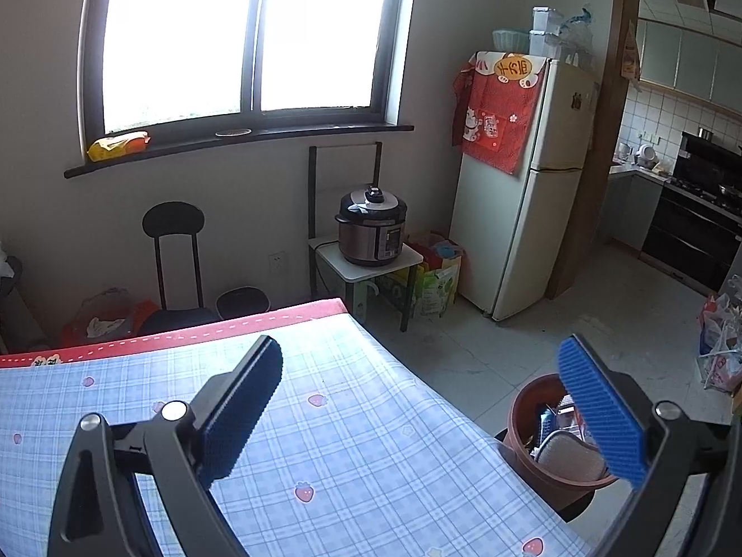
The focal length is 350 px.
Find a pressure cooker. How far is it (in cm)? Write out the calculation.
Position in the image: (372, 216)
Edge pixels: (366, 265), (373, 186)
Size in the image = sqrt((373 - 366)^2 + (265 - 186)^2) = 79 px
Actual size: about 32.2 cm
Distance from the camera = focal length * actual size / size in the image = 350 * 32.2 / 79 = 142.7 cm
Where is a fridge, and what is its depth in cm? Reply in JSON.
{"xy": [510, 221], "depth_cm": 164.5}
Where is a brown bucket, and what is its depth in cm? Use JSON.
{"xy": [544, 391], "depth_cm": 61.2}
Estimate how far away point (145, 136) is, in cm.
92.0
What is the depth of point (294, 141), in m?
1.337
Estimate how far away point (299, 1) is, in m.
1.175
